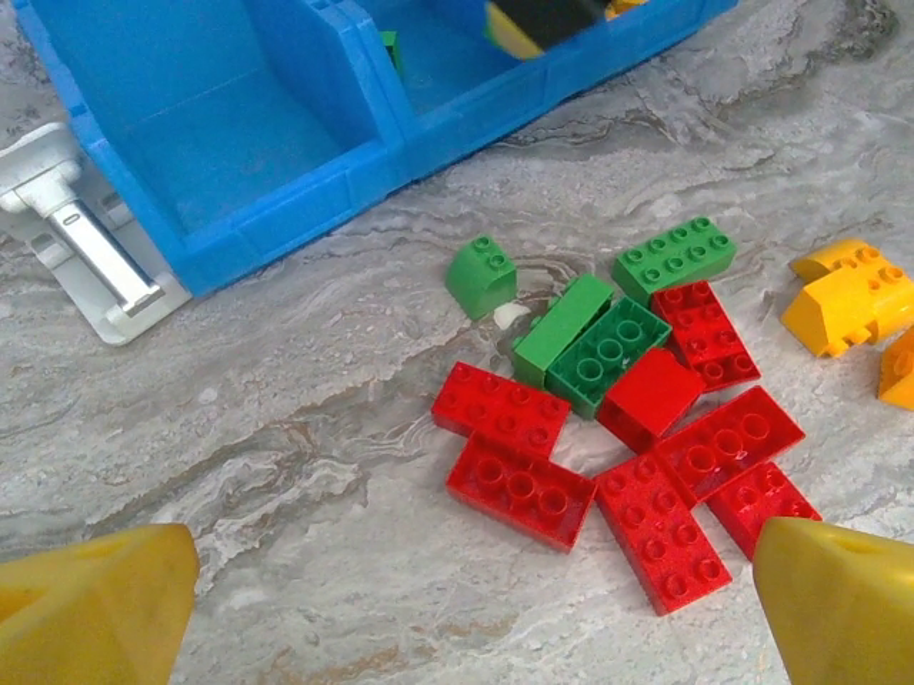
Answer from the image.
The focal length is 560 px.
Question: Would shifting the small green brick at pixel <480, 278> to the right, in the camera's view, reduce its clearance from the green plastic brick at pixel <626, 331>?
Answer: yes

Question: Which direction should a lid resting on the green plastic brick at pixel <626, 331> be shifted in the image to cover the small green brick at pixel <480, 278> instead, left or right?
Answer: left

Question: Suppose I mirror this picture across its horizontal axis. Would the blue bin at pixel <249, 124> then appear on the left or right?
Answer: left

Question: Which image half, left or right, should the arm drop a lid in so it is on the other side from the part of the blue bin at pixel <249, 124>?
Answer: right

